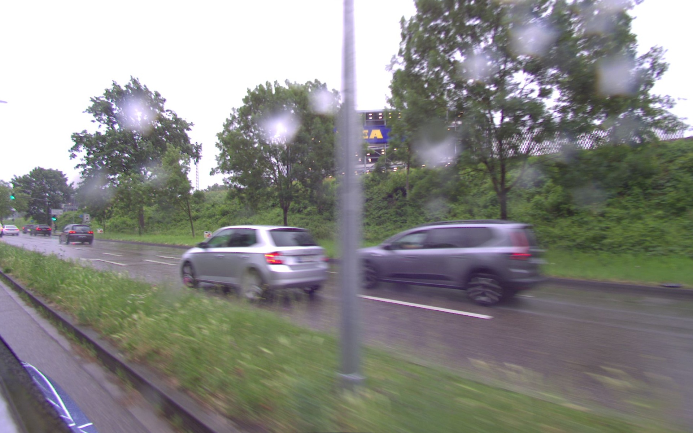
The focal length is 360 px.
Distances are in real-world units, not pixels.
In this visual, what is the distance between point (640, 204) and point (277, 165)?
2004cm

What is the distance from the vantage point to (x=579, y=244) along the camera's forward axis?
6019 millimetres

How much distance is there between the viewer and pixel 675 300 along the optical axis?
9.26m

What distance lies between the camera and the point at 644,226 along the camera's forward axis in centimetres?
1550

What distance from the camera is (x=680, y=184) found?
17.5 m

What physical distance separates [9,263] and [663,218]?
25.5 m

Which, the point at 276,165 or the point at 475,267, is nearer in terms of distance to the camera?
the point at 475,267

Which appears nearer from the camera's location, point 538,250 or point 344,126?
point 344,126

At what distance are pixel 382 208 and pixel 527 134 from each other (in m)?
15.9

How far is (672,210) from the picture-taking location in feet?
54.0

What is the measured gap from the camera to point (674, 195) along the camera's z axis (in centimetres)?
1692

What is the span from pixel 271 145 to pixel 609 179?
723 inches

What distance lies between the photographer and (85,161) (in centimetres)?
4780

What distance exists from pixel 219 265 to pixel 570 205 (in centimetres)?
1838

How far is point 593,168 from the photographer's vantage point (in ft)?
41.3

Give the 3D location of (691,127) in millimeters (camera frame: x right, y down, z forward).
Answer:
(16650, -4045, 17094)

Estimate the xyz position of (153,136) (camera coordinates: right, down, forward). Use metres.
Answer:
(-27.49, -11.31, 52.90)

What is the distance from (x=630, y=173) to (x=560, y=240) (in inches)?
350

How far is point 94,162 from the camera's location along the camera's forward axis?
45981mm

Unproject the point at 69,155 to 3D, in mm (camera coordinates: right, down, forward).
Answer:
(-35557, -7601, 47061)

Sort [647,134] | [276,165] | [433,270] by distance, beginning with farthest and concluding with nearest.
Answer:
[276,165] > [647,134] > [433,270]

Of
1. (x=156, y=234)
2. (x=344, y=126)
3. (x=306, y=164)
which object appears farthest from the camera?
(x=156, y=234)

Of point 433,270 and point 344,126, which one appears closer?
point 344,126
